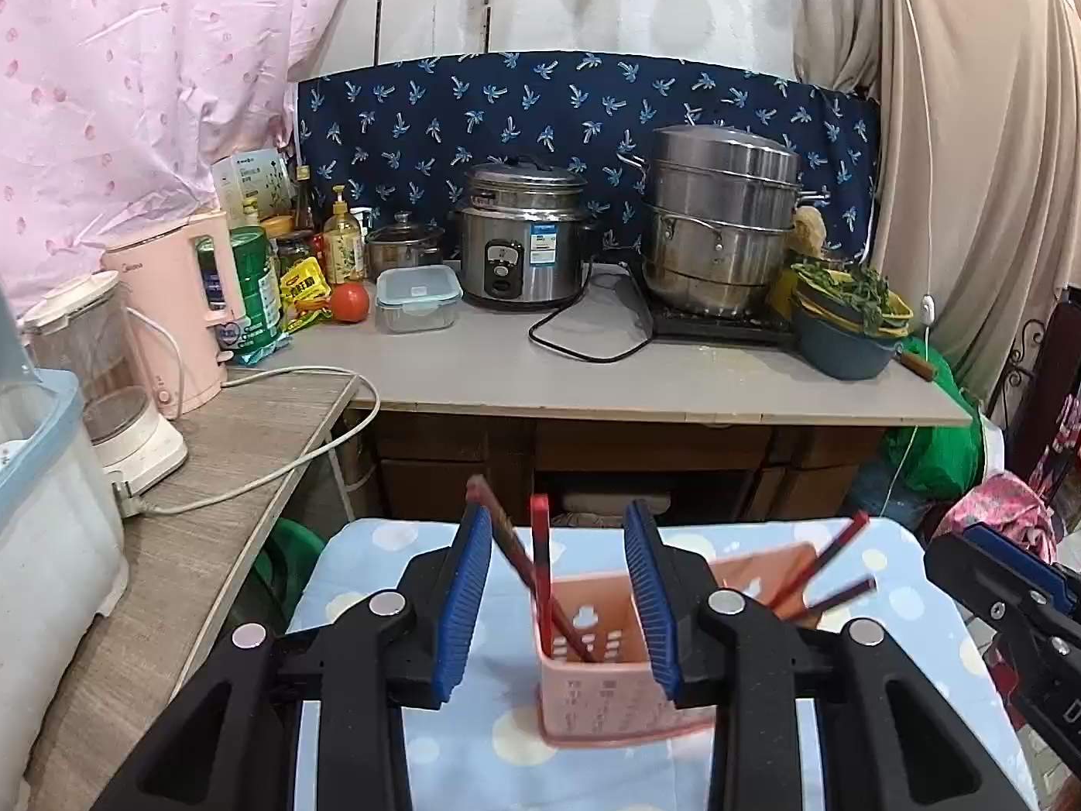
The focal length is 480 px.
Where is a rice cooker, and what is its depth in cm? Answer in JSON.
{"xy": [524, 242], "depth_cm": 80.8}
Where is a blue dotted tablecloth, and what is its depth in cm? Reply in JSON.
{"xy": [478, 777], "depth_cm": 25.4}
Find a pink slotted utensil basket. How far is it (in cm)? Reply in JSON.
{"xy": [609, 668], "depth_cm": 21.0}
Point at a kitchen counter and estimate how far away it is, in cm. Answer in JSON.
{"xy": [633, 382], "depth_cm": 68.4}
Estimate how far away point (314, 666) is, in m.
0.06
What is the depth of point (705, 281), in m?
0.77
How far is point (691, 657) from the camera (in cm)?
6.8
